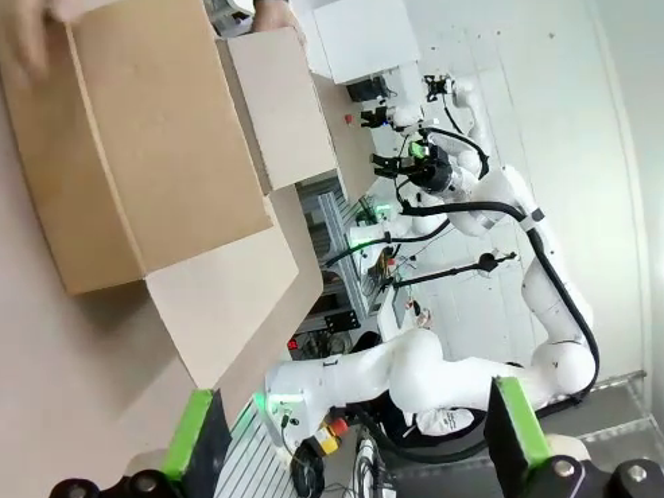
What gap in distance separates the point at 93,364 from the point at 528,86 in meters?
3.442

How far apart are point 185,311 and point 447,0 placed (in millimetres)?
3361

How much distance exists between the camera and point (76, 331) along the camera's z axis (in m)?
0.430

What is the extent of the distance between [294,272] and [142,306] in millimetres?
270

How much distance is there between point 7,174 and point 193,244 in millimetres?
197

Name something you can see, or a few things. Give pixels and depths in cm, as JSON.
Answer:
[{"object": "box", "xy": [147, 143], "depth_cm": 39.7}]

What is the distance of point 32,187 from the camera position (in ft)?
1.330

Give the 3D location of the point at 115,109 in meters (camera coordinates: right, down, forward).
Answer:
(-0.189, -0.123, 0.387)

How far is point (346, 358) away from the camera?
1053 mm

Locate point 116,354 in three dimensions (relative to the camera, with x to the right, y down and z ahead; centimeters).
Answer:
(-23.1, 11.2, 48.0)

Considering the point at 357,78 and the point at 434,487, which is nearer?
the point at 357,78

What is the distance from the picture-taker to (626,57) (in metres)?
2.739

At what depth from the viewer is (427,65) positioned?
3.301 m

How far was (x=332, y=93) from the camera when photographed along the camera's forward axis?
221.5cm

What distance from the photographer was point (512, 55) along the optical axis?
3136 millimetres

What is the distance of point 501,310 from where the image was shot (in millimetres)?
3537

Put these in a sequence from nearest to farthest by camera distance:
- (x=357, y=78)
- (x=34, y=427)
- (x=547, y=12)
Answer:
(x=34, y=427) < (x=357, y=78) < (x=547, y=12)

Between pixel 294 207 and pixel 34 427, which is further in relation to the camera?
pixel 294 207
